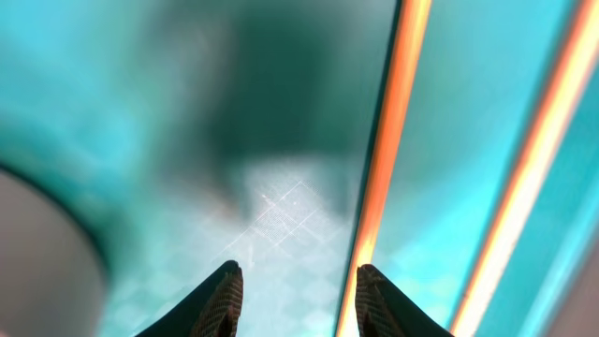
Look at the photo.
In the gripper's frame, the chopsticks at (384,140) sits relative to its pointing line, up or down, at 3.6 cm up.
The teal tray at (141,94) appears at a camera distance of 9.3 cm.
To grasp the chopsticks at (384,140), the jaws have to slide right.
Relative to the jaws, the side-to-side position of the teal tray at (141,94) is 4.8 cm left.
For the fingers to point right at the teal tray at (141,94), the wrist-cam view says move up.
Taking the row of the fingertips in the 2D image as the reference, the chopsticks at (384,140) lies above it.
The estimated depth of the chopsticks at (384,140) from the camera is 10.2 cm.
